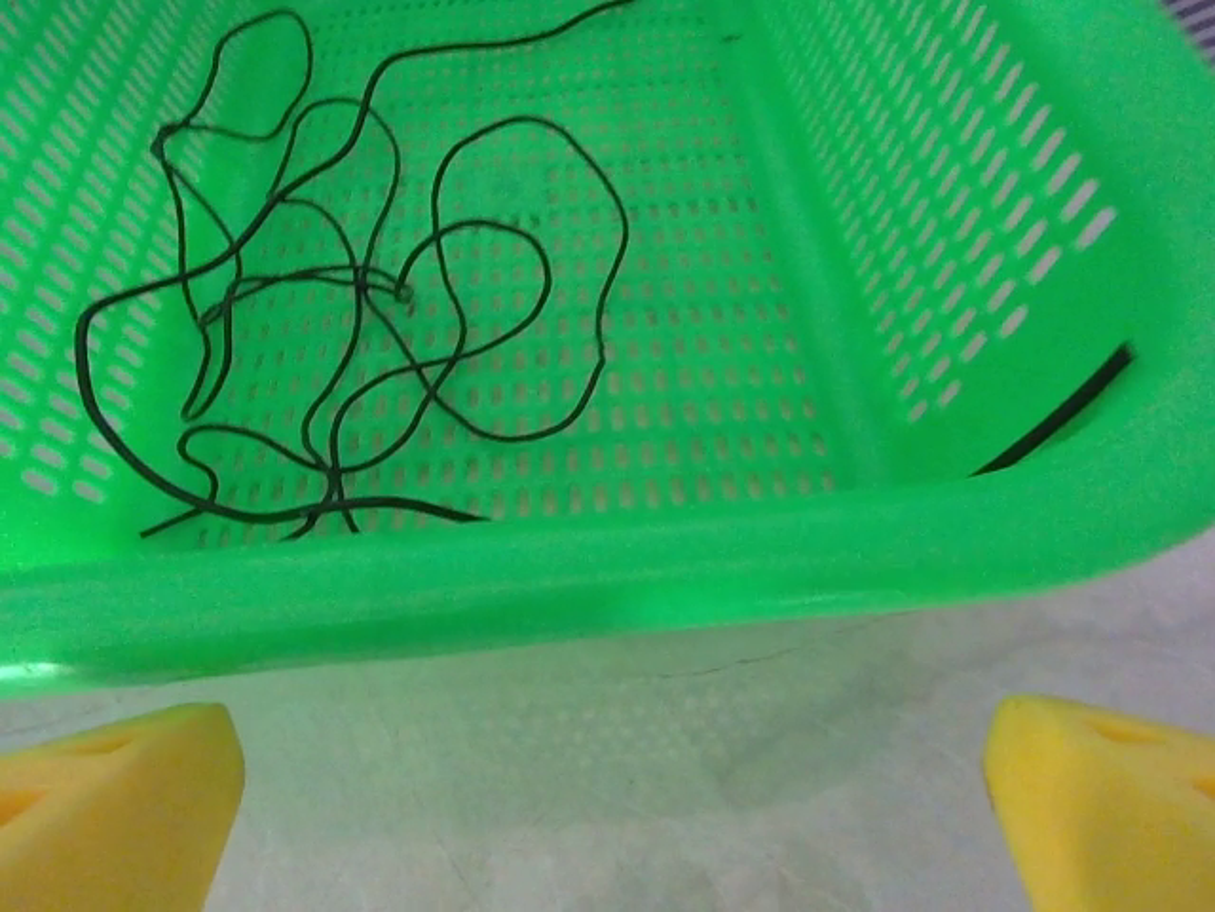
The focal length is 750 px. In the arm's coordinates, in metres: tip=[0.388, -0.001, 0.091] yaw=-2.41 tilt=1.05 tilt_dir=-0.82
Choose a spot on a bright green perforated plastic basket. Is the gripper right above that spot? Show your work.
Bright green perforated plastic basket: pixel (572, 599)
Where the gripper would land: (620, 827)
Offset right in the picture ≈ -0.004 m
Offset up in the picture ≈ 0.013 m
Picture right, in the arm's axes = (cos(yaw), sin(yaw)) = (cos(-2.41), sin(-2.41)) = (-0.744, -0.668)
Picture up, in the arm's axes = (-sin(yaw), cos(yaw)) = (0.668, -0.744)
Move = offset right · picture right + offset up · picture up = -0.004 · (-0.744, -0.668) + 0.013 · (0.668, -0.744) = (0.012, -0.007) m
Target = tip + move = (0.388, -0.001) + (0.012, -0.007) = (0.400, -0.008) m
Distance to move = √(0.012² + (-0.007)²) = 0.014 m
Lined up (within 0.02 m)? 0.014 < 0.02, so yes
